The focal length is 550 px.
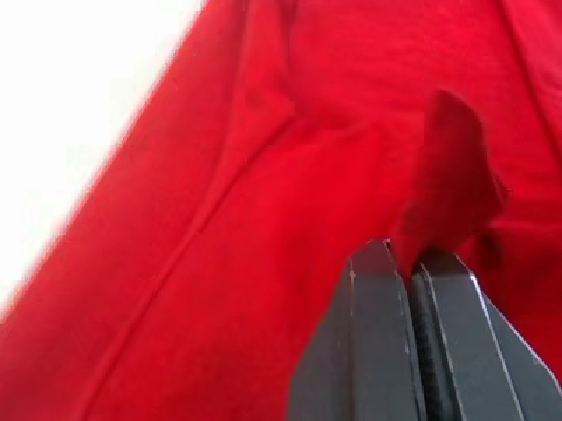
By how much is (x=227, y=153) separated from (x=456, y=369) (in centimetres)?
13.3

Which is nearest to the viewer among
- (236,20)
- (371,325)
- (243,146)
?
(371,325)

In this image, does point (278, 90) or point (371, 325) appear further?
point (278, 90)

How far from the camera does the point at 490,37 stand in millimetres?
260

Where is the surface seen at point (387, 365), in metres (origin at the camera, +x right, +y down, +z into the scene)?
(0.012, 0.018, 0.063)

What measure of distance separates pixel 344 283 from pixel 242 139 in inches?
4.62

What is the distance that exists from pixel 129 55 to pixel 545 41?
0.195 metres

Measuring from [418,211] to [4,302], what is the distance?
4.86 inches

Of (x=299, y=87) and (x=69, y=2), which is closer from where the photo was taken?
(x=299, y=87)

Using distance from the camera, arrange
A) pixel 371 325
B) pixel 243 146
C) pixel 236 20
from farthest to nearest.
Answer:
pixel 236 20 → pixel 243 146 → pixel 371 325

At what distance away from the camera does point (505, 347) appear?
6.4 cm

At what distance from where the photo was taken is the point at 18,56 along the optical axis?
25.8 cm

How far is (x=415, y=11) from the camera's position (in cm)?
27.7

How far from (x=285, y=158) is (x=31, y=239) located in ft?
0.268

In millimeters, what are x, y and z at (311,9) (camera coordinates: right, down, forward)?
(15, -100, 273)

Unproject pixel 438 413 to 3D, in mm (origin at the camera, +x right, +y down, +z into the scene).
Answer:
(17, 22, 59)

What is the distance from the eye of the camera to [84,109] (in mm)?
225

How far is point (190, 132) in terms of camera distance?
20.0 centimetres

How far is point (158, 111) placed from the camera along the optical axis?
0.217 metres

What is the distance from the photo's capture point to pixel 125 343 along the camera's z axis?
0.129 m

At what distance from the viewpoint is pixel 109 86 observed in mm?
238

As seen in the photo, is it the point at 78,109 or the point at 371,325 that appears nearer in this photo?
the point at 371,325

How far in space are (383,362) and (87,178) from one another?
15.5cm
